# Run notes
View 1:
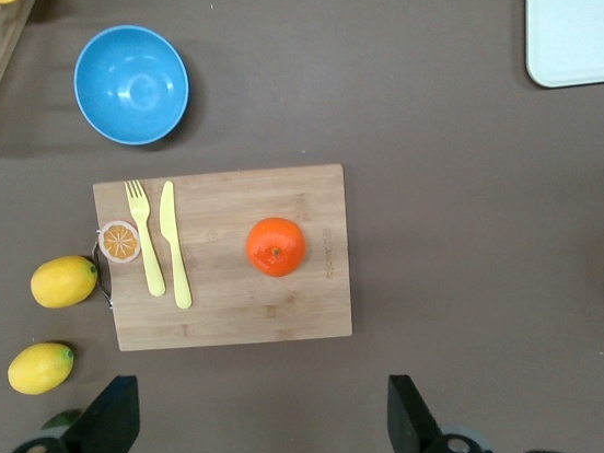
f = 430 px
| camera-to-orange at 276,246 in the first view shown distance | 51.3 centimetres |
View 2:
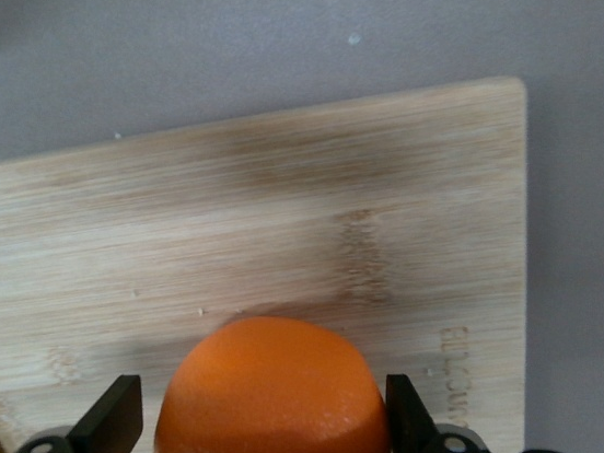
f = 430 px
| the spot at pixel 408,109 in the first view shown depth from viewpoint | 55.5 centimetres |
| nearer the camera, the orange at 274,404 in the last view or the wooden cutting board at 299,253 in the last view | the orange |
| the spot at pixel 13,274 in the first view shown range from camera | 58.1 centimetres |
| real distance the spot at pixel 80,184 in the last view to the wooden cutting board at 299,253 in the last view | 7.9 centimetres |
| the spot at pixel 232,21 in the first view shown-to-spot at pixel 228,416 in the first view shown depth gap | 9.3 centimetres |
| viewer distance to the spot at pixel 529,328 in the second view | 17.0 centimetres |
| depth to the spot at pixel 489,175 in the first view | 57.3 centimetres |
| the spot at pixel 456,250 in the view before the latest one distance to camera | 58.9 centimetres |
